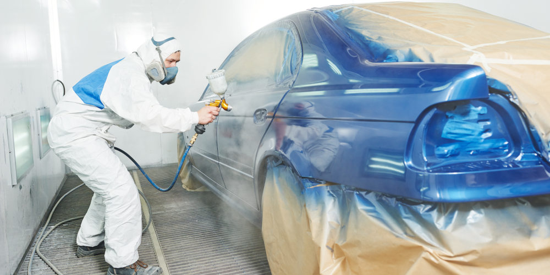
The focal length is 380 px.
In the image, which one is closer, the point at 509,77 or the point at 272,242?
the point at 509,77

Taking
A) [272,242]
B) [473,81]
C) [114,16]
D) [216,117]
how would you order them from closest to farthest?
1. [473,81]
2. [272,242]
3. [216,117]
4. [114,16]

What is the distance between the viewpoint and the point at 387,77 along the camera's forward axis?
1.36m

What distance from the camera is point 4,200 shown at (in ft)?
7.01

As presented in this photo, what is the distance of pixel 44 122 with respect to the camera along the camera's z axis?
3.52 meters

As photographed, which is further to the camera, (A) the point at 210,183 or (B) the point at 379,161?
(A) the point at 210,183

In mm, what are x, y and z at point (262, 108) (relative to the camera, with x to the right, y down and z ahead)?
(-70, -159, 2057)

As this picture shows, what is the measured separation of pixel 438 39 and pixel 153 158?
14.5 feet

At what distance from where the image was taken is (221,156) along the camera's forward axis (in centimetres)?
261

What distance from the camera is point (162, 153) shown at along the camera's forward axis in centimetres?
532

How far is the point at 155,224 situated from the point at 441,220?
2468 mm

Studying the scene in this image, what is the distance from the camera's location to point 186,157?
384 cm

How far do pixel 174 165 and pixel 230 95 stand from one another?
304 centimetres

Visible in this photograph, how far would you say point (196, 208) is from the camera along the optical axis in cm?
347

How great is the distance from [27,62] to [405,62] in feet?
9.29

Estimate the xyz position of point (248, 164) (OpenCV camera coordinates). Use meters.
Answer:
(-0.15, 0.15, 2.19)

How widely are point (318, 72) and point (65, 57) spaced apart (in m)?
4.19

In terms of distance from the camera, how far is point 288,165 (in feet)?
5.90

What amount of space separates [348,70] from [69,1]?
4.39m

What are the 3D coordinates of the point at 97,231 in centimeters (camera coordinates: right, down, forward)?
(-120, 64, 258)

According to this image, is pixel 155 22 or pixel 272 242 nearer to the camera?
pixel 272 242

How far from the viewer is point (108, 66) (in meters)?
2.29

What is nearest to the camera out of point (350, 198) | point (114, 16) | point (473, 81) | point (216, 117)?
point (473, 81)
